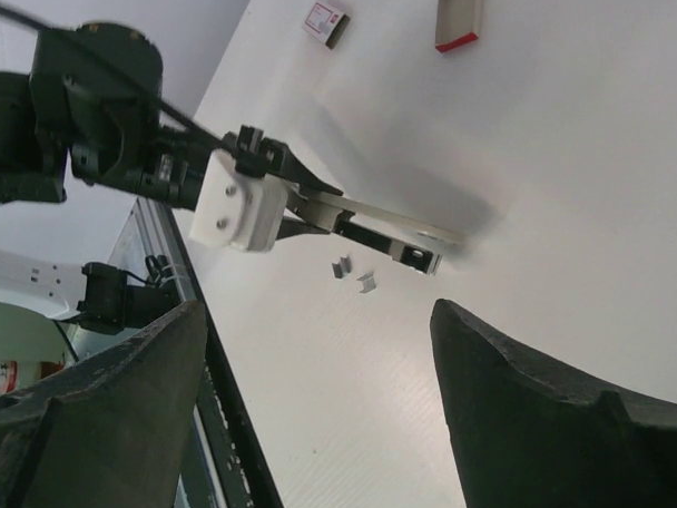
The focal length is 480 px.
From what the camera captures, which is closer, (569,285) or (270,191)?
(270,191)

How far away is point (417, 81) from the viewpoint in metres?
0.434

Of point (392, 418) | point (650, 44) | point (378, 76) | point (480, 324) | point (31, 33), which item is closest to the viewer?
point (480, 324)

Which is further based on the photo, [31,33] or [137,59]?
[31,33]

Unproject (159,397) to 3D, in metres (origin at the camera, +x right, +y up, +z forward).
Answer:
(-0.039, -0.031, 0.103)

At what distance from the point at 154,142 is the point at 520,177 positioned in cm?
25.5

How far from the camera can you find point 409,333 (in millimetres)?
388

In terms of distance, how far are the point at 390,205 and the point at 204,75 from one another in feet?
1.840

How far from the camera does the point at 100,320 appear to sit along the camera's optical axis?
2.023 ft

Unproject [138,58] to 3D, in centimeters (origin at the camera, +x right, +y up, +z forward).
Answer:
(-11.5, 11.2, 26.9)

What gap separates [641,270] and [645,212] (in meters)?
0.034

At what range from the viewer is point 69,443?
0.066 m

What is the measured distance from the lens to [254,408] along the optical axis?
1.712 ft

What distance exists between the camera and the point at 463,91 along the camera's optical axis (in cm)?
39.5

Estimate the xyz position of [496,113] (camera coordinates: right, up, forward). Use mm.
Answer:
(120, 108, 368)

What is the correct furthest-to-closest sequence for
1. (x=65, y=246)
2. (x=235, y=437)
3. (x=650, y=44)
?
1. (x=65, y=246)
2. (x=235, y=437)
3. (x=650, y=44)

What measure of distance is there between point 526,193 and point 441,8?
0.200 metres

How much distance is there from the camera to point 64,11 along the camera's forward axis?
2.250 feet

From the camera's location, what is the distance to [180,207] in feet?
1.142

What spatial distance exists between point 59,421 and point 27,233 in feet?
3.174

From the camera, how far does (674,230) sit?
269 mm

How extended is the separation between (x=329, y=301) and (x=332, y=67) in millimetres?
264
